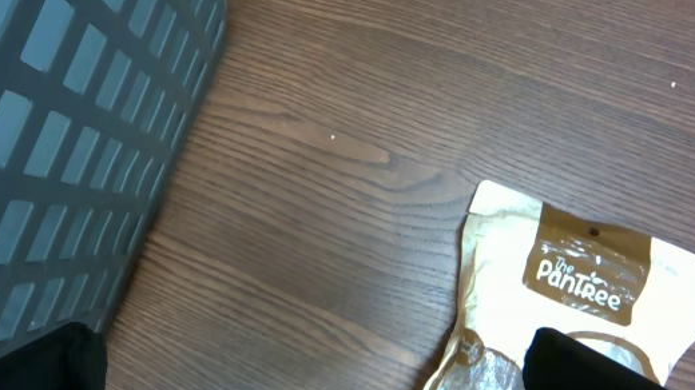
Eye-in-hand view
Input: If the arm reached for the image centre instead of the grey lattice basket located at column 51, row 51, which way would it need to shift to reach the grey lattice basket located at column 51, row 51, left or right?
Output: left
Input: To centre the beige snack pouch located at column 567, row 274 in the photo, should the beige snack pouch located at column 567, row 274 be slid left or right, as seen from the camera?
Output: left
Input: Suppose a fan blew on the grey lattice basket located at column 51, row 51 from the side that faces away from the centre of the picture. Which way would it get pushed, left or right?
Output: right
